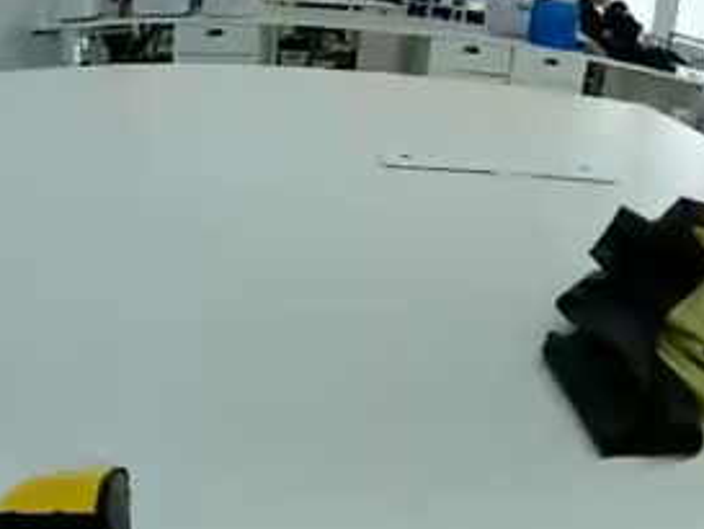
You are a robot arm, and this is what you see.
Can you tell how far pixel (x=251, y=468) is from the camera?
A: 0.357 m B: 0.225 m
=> B: 0.225 m
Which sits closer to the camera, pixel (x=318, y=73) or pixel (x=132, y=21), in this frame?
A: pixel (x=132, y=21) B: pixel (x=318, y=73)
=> B: pixel (x=318, y=73)
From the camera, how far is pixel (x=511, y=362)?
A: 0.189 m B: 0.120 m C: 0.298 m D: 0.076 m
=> C: 0.298 m
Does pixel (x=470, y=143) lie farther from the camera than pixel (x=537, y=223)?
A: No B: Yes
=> B: Yes
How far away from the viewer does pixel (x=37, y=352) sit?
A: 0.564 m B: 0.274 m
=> B: 0.274 m
